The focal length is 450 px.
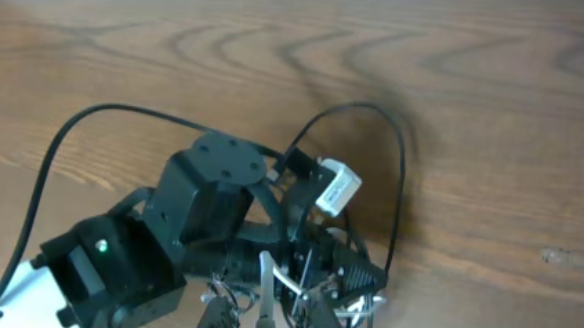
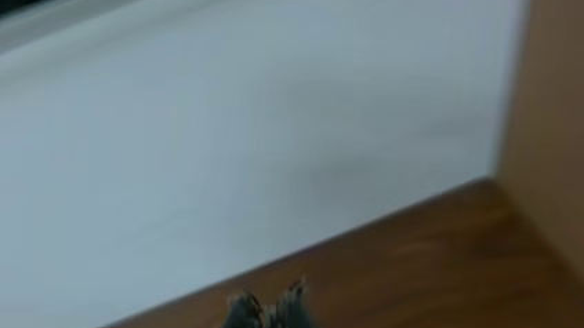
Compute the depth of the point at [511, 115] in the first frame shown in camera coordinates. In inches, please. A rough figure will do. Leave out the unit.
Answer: 20
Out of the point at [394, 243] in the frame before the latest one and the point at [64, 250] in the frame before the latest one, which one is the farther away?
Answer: point at [394, 243] in the frame before the latest one
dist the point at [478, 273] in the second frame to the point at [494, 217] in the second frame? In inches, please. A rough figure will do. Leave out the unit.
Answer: 3
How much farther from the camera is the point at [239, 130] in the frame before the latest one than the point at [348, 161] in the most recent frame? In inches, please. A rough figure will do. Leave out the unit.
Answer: 4
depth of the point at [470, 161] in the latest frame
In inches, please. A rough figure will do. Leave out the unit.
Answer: 23
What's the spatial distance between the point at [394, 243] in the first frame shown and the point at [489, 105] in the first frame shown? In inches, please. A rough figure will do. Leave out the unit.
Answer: 8
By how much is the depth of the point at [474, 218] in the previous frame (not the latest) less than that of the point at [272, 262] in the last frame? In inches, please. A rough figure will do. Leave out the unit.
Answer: 4
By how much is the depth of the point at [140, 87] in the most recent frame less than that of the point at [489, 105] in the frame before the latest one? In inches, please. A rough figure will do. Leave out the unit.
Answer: 7
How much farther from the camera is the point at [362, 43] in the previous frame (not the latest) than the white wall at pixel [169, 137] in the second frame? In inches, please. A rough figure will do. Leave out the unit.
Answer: 8
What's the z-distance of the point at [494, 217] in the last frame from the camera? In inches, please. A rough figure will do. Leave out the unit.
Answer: 23
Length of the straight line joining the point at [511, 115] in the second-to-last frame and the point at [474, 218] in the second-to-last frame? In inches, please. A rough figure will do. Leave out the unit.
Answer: 5
